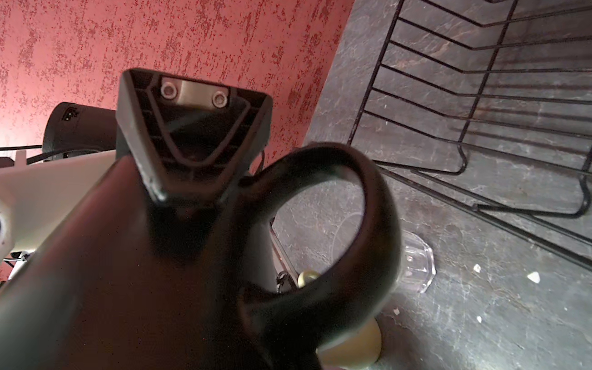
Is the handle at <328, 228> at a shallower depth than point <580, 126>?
No
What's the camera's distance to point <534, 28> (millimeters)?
326
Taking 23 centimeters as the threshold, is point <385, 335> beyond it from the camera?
Yes
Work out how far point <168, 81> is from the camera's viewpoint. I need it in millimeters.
119
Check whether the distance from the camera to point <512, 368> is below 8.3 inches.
No
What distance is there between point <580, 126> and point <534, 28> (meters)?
0.114
